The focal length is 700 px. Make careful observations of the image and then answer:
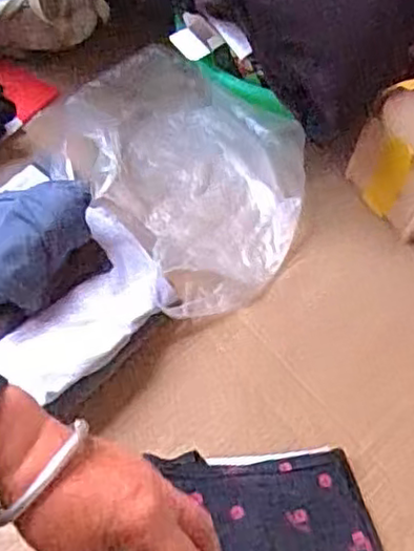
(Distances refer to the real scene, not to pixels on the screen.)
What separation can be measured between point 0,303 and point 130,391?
18.9 cm

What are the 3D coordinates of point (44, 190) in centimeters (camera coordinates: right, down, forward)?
(-20.2, -10.6, 86.0)

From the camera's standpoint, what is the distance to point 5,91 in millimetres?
1053

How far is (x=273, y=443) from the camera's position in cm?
86.8

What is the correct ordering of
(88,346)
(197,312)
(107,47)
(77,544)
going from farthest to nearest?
(107,47), (197,312), (88,346), (77,544)

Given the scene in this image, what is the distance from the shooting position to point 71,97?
3.442 feet

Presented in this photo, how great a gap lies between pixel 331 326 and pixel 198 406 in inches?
8.15

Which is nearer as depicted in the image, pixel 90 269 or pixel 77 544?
pixel 77 544

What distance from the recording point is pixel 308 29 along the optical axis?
0.921m

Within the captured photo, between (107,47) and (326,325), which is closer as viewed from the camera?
(326,325)

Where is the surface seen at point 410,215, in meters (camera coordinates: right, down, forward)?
(0.282, -0.084, 0.977)

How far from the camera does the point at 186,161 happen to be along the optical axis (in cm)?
106.3

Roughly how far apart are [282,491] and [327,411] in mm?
124

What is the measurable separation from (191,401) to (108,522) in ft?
1.697

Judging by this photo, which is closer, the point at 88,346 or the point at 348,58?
the point at 88,346

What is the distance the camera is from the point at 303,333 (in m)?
0.938

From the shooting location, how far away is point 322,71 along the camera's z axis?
95.2 cm

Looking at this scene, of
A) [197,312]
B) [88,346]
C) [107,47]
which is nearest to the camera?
[88,346]

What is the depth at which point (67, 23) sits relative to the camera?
3.512ft

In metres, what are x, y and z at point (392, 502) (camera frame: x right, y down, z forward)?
(0.213, 0.258, 0.859)

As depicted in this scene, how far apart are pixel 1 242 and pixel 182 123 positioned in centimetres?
41.4

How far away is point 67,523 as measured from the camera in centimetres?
36.3

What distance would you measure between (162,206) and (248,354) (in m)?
0.256
